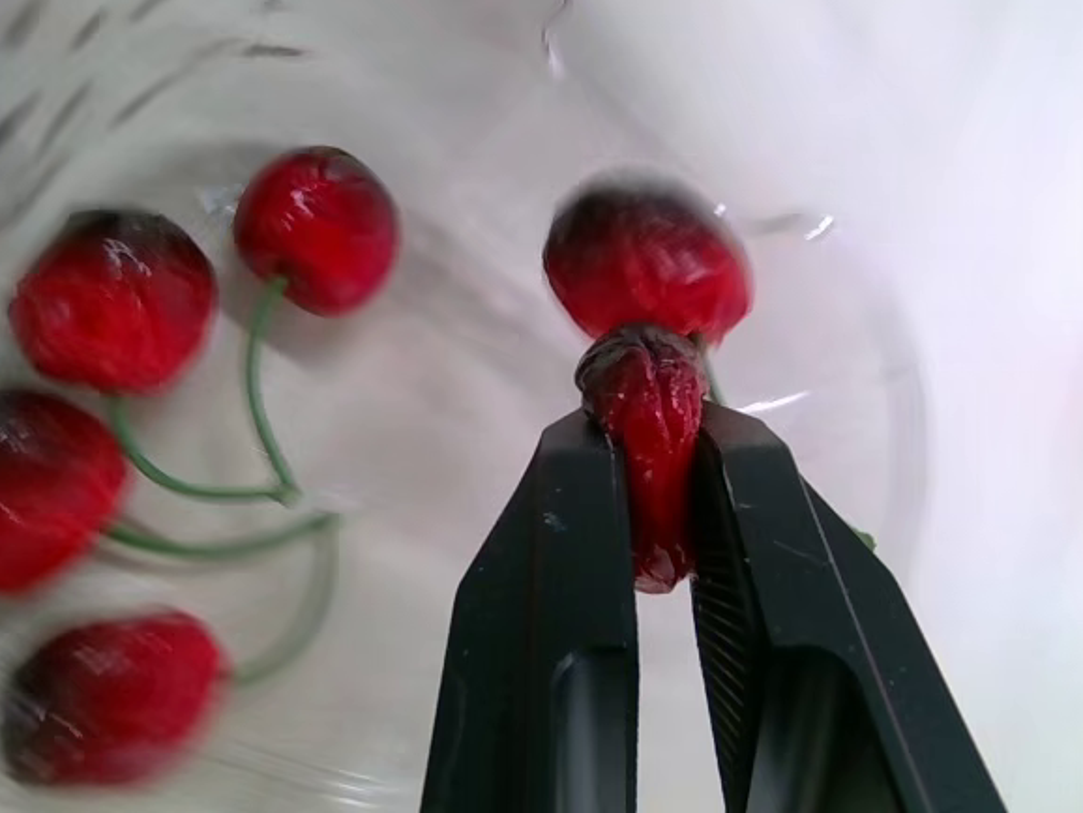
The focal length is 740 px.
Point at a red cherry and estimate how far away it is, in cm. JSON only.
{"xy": [313, 223], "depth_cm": 13.1}
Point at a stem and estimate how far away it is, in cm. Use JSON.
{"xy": [255, 671], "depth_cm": 13.7}
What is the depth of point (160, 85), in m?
0.136
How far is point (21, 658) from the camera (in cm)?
11.8
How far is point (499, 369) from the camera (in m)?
0.170
